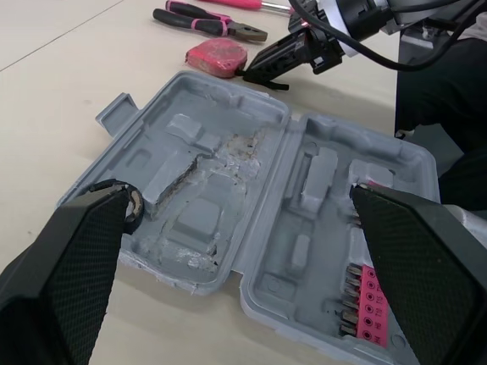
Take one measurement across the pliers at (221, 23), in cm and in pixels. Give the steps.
True span ≈ 15.2 cm
Edge pixels: (155, 9), (267, 34)
Apparent span = √((267 − 155)² + (34 − 9)²) = 115 px
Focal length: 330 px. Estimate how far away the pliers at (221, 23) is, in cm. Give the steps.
Distance from the camera = focal length × true span ÷ apparent span = 330 × 15.2 ÷ 115 = 43.6 cm
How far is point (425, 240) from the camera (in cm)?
6.8
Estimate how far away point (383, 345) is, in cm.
17.6
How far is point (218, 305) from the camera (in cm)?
20.1
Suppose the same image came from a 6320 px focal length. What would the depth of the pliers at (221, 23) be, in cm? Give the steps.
Distance from the camera = focal length × true span ÷ apparent span = 6320 × 15.2 ÷ 115 = 835.3 cm
